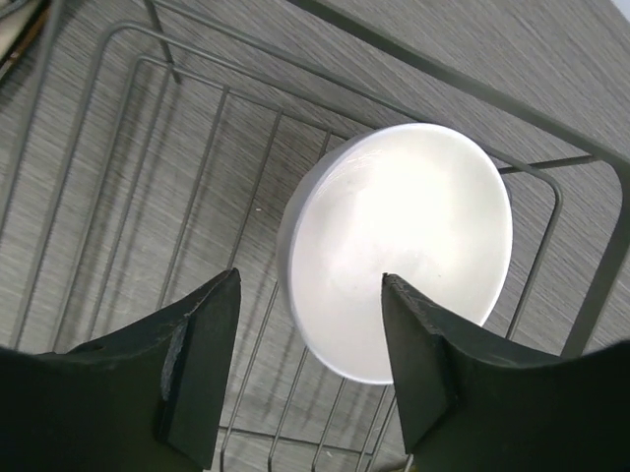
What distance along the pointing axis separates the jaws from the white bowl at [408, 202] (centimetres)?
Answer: 3.5 centimeters
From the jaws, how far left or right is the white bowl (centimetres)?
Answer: right by 4.2 centimeters
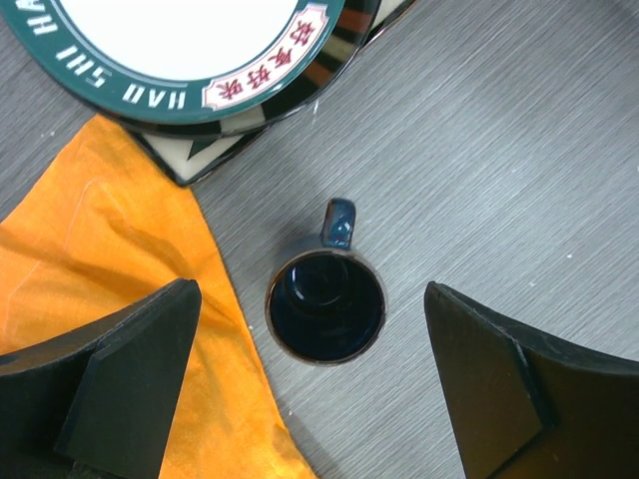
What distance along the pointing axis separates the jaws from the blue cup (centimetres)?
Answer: 6.2 centimeters
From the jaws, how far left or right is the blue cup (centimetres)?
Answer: right by 0.7 centimeters
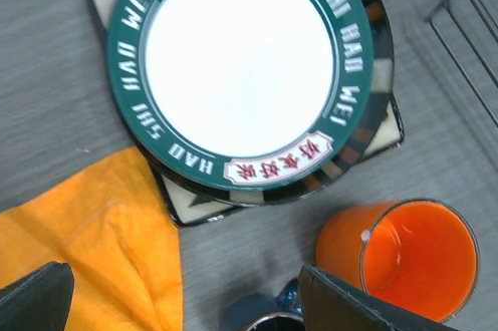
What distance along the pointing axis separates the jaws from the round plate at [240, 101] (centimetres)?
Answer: 18.8 centimeters
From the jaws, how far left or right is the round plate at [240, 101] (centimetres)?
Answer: right by 4.1 centimeters
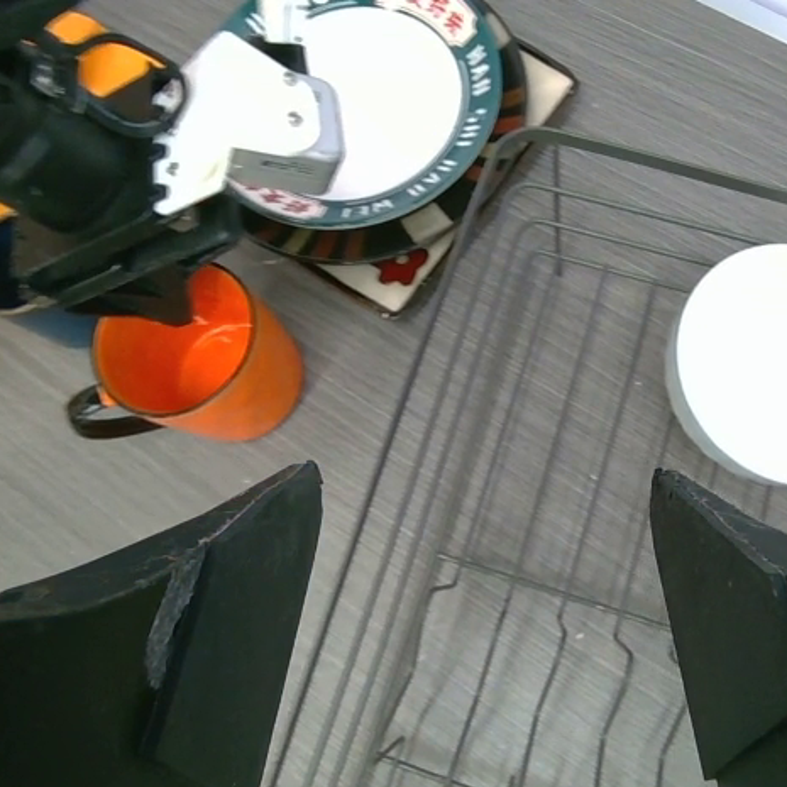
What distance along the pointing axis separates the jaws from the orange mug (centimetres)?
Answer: 18.5 centimeters
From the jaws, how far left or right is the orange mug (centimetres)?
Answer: left by 19.6 centimeters
